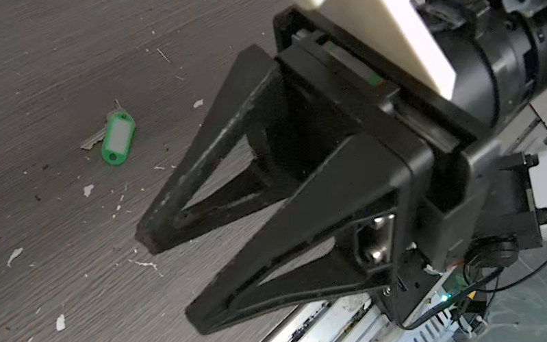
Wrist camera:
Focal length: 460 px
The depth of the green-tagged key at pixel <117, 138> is 41.9 cm.
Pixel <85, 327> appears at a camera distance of 35.3 cm.
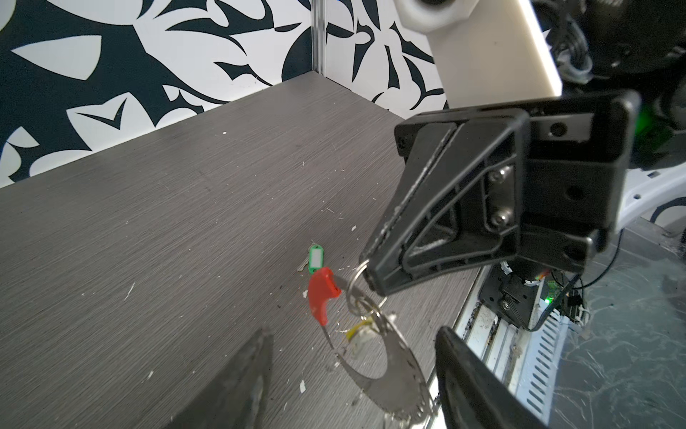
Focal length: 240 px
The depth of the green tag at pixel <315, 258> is 38.7 cm.
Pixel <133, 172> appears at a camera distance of 47.0 cm.
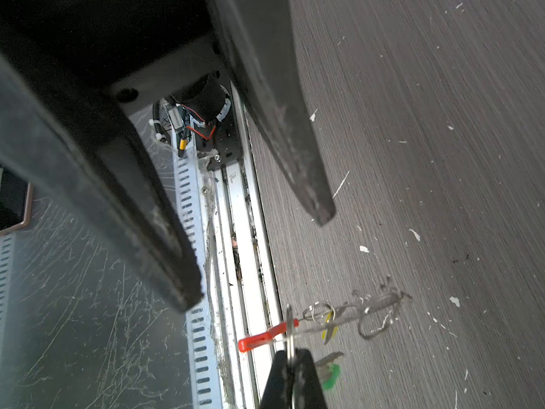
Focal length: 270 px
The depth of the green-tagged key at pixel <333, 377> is 29.0 cm.
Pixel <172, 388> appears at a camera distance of 34.5 cm.
